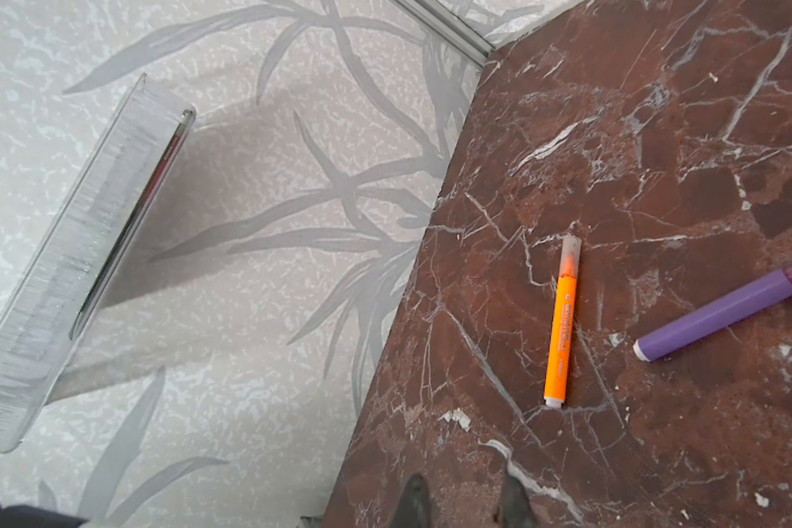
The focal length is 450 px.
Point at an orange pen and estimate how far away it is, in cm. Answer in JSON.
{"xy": [569, 266], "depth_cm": 38.4}
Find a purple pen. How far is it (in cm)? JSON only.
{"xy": [783, 282], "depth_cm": 24.5}
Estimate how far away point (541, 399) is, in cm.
36.9
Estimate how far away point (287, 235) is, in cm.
63.1
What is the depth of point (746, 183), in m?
0.296
